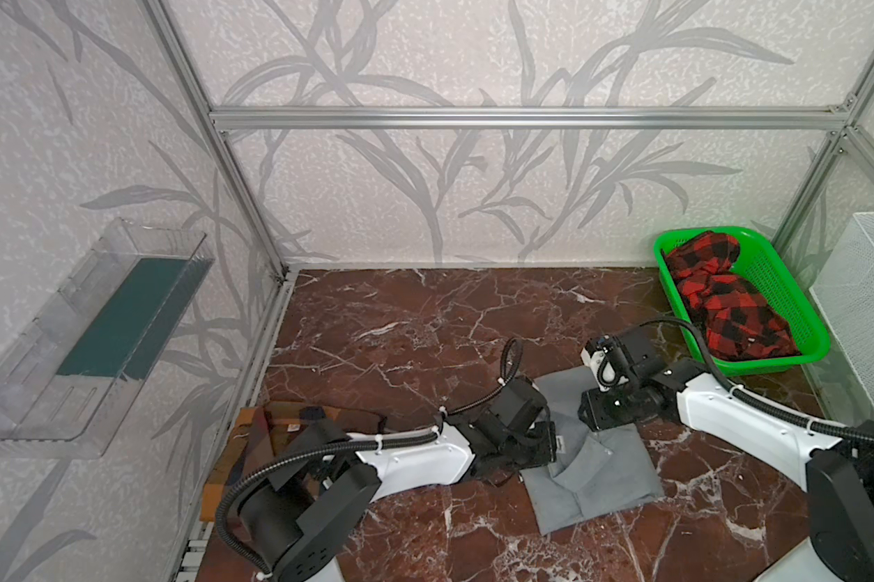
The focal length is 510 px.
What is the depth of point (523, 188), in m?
1.129
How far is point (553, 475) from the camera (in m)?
0.858
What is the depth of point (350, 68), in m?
0.922
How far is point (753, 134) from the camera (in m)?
1.030
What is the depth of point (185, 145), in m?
0.933
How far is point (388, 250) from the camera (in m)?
1.258
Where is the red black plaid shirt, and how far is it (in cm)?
(734, 320), 106.2 cm
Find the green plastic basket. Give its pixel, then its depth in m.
(760, 264), 1.177 m
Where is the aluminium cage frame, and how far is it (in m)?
(224, 120), 0.962 m
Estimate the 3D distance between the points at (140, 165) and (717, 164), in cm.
107.1
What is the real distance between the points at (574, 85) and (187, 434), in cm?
96.0
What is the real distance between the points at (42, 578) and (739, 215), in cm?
137.8
